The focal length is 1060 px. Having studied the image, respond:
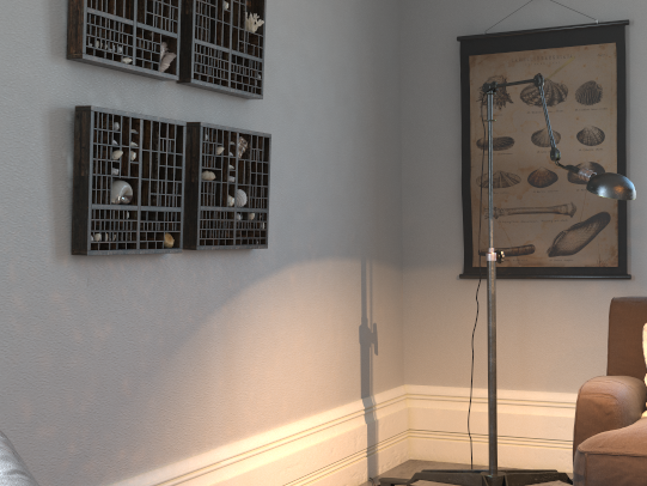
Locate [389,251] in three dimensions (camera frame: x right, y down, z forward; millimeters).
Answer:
(311, 43, 5010)

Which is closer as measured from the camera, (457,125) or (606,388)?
(606,388)

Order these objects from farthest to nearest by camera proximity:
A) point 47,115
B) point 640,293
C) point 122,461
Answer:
point 640,293 → point 122,461 → point 47,115

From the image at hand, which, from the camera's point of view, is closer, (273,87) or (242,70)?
(242,70)

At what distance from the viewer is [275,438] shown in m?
3.95

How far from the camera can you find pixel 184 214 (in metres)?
3.45

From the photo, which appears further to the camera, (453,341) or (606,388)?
(453,341)

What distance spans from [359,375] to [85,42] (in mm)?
2243

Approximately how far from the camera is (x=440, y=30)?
5065 mm

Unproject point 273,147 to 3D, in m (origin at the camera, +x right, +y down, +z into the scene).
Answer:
(-0.19, -0.36, 4.01)

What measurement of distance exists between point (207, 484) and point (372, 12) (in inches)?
93.2

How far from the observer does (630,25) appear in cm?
467

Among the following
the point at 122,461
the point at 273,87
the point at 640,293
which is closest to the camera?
the point at 122,461

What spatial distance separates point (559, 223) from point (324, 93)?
1.24 metres

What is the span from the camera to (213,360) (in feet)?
11.9

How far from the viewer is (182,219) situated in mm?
3347

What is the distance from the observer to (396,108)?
510 centimetres

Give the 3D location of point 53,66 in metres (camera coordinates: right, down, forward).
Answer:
(-0.74, -0.48, 2.91)

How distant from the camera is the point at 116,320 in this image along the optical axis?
3144 mm

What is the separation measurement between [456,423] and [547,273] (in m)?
0.83

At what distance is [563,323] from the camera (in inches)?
189

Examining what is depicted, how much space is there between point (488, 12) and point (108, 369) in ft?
8.98

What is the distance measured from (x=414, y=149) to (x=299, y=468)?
5.80ft
